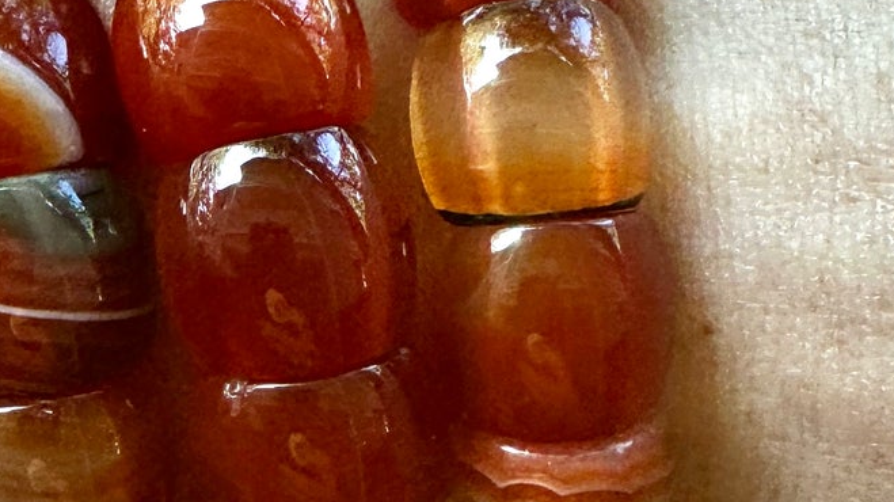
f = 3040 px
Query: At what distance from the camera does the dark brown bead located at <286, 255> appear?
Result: Approximately 19cm
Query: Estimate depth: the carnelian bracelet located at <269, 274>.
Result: Approximately 19cm
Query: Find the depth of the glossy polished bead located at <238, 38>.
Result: Approximately 19cm
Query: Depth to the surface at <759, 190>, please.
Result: Approximately 20cm
